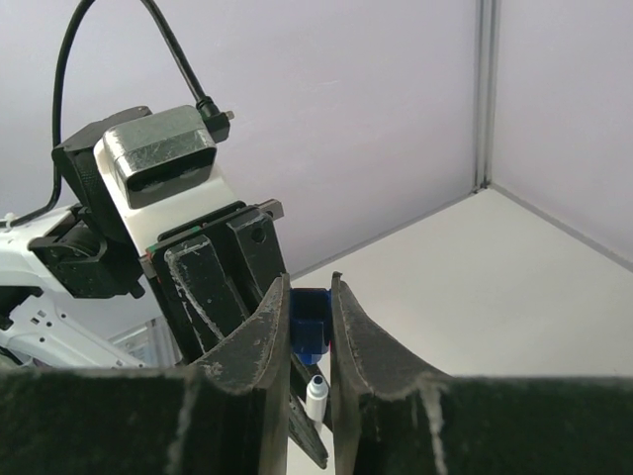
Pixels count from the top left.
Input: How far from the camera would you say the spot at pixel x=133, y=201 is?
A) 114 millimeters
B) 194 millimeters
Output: B
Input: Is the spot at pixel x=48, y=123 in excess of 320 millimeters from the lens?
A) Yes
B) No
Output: A
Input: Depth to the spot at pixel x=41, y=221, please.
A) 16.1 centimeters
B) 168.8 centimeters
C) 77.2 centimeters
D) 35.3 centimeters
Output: D
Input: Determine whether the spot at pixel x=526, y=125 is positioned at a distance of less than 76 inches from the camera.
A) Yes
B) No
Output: A
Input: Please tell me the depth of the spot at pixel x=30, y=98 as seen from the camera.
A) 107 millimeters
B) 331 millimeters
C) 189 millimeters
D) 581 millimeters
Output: D
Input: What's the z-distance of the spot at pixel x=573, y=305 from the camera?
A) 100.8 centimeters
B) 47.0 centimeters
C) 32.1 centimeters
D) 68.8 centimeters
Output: D
